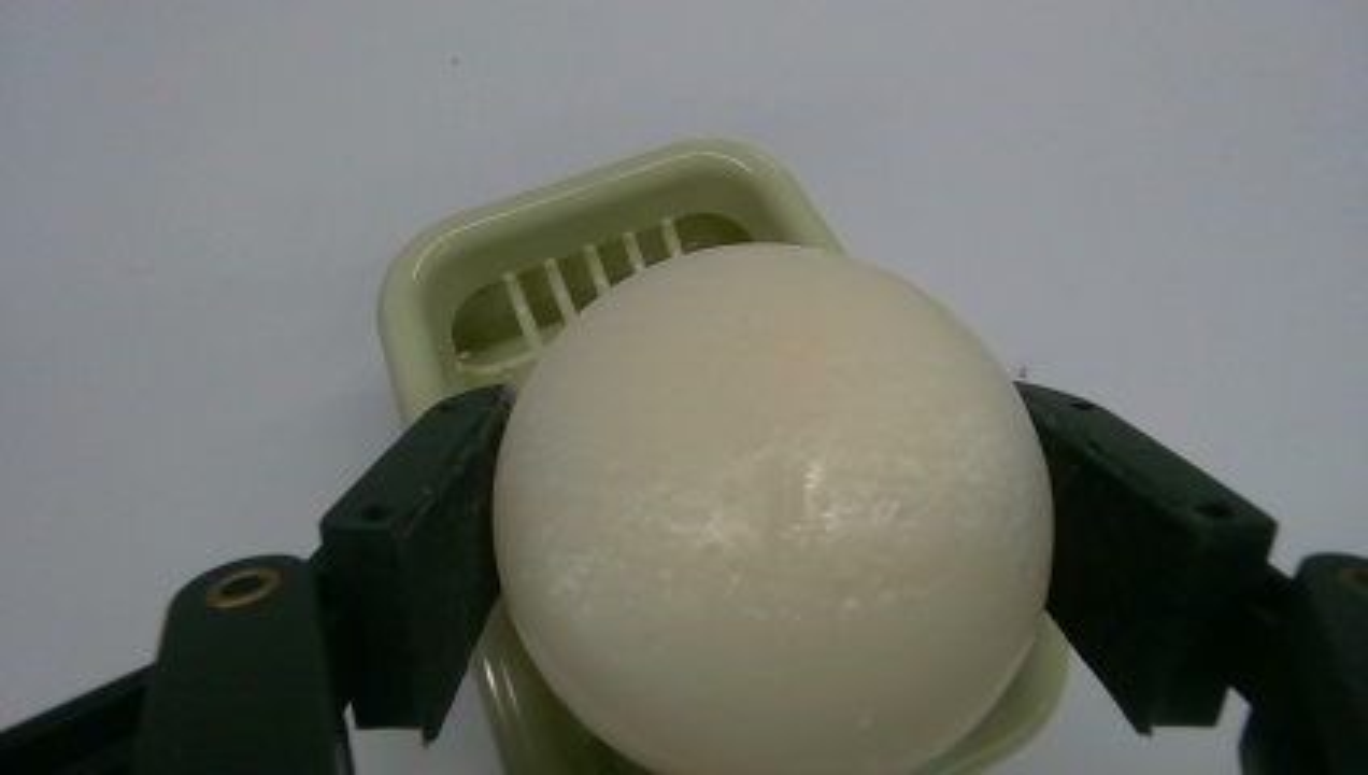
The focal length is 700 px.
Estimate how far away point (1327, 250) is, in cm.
17.2
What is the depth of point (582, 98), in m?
0.196
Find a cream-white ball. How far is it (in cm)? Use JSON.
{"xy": [772, 489], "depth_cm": 7.1}
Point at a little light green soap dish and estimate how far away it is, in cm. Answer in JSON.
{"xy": [495, 276], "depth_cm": 14.2}
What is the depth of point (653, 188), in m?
0.143
